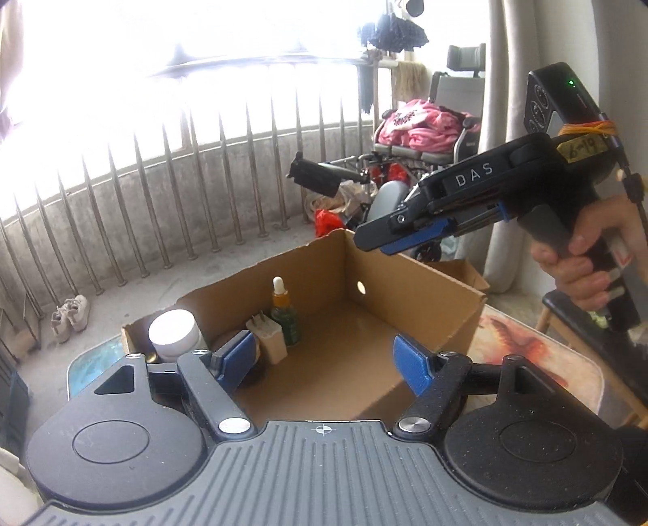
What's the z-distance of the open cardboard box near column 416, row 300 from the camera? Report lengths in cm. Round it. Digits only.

35

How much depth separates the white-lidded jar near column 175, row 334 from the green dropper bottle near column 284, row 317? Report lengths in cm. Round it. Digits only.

10

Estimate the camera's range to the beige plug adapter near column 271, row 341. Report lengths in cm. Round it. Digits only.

35

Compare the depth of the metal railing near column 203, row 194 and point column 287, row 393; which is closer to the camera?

point column 287, row 393

